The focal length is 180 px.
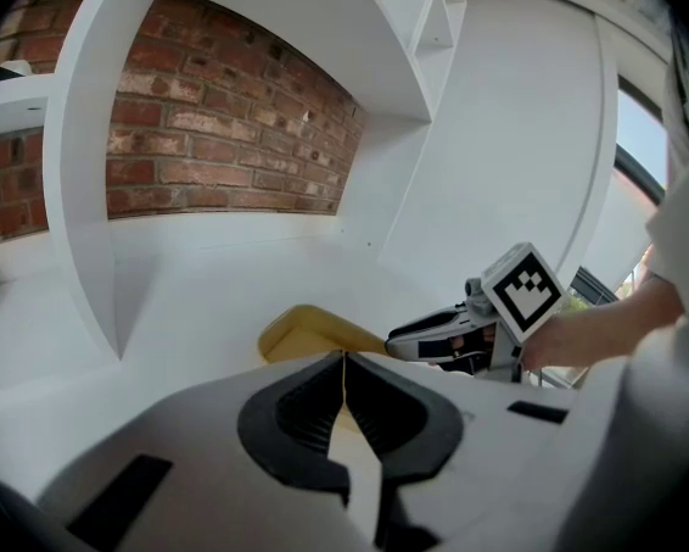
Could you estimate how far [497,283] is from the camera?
5.30 inches

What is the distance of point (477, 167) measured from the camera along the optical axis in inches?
16.79

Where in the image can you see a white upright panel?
(85, 193)

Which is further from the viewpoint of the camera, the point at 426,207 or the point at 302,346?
the point at 426,207

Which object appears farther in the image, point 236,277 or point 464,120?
point 464,120

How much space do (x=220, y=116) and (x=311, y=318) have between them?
47.8 centimetres

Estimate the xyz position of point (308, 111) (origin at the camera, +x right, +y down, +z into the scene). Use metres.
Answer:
(-0.111, -0.509, 0.438)

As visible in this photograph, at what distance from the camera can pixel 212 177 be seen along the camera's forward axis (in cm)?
35.1

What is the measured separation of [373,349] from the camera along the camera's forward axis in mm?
240

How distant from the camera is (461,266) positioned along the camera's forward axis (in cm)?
53.4

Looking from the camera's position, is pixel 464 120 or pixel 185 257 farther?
pixel 464 120

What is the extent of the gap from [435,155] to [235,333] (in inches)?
26.85

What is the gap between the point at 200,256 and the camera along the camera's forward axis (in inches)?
12.54

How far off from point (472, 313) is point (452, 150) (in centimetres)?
54.3

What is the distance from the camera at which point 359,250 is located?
2.247ft

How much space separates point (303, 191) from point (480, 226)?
1.992 feet

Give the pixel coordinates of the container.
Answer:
(298,330)

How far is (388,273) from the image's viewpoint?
0.585m

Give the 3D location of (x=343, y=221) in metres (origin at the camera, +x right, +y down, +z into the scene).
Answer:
(-0.002, -0.219, 0.711)
